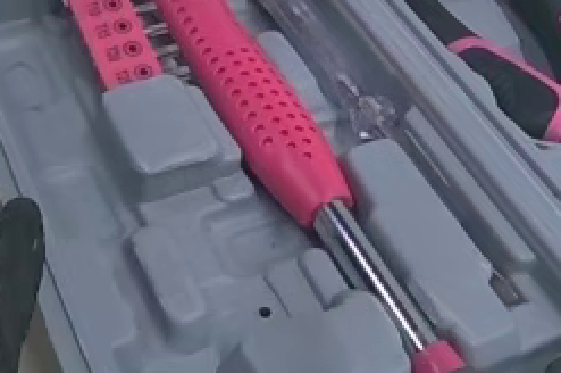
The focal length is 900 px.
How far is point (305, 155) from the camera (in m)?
0.221
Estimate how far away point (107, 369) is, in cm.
17.6
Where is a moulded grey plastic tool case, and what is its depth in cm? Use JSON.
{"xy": [225, 267], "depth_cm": 20.3}
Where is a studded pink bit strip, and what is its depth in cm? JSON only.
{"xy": [114, 17], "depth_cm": 24.9}
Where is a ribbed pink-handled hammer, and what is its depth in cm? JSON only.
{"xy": [248, 98], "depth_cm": 23.2}
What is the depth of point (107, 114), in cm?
22.0
